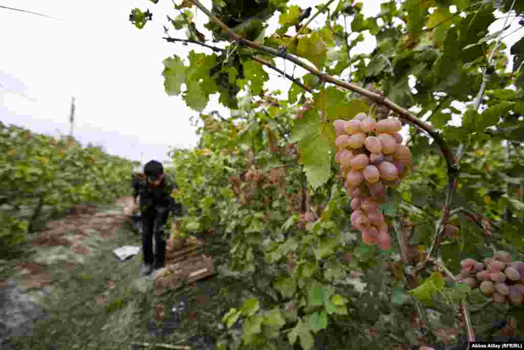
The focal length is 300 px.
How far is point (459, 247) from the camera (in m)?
1.342
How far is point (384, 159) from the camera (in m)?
0.914
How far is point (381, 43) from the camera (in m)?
1.633
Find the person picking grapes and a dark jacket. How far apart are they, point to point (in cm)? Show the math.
Person picking grapes: pixel (154, 213), depth ≈ 428.2 cm
Dark jacket: pixel (155, 194), depth ≈ 418.4 cm
Gap across the image ≈ 28.4 cm
Depth gap = 428.2 − 418.4 = 9.8 cm
Distance = √(gap across the image² + depth gap²) = √(28.4² + 9.8²) = 30.0 cm
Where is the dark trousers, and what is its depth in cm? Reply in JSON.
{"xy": [156, 231], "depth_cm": 409.5}
